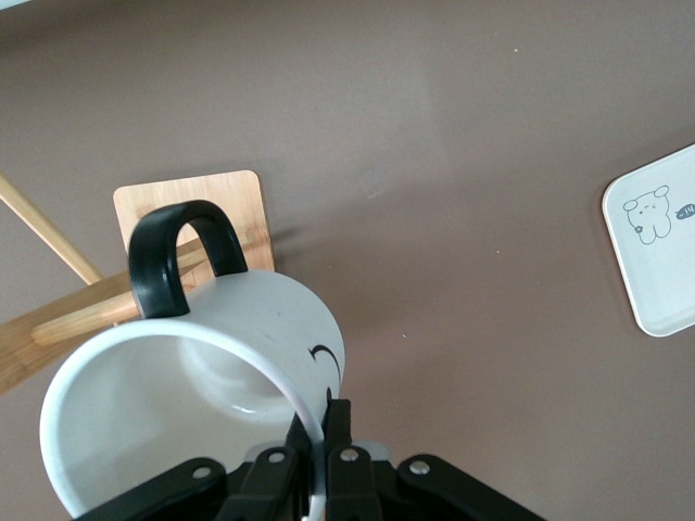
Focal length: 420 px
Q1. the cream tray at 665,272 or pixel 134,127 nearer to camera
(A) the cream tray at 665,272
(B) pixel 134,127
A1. (B) pixel 134,127

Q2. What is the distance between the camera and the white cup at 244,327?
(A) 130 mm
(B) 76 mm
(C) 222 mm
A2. (A) 130 mm

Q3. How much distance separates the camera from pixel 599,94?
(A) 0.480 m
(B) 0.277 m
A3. (A) 0.480 m

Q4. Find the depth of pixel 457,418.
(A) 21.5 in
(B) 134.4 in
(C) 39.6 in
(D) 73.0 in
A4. (A) 21.5 in

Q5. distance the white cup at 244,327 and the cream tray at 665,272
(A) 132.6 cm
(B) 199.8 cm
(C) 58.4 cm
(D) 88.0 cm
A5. (C) 58.4 cm

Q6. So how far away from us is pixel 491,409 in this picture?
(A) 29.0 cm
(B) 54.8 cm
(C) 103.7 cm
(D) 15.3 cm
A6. (B) 54.8 cm

